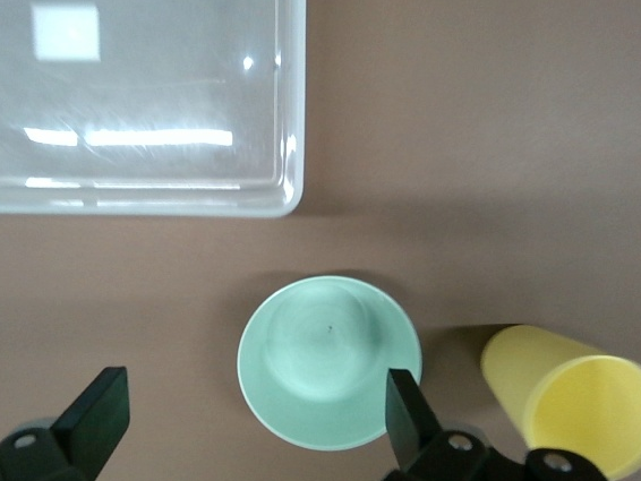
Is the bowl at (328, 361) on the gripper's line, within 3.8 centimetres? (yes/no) no
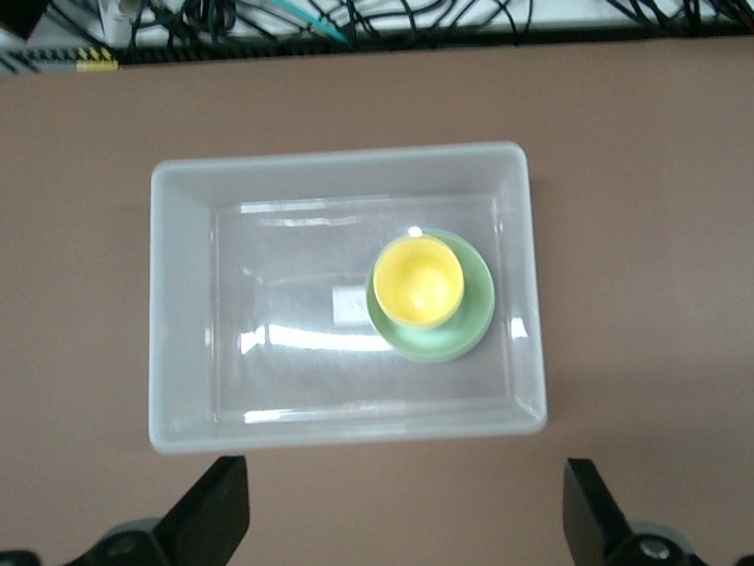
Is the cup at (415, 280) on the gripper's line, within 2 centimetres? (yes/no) no
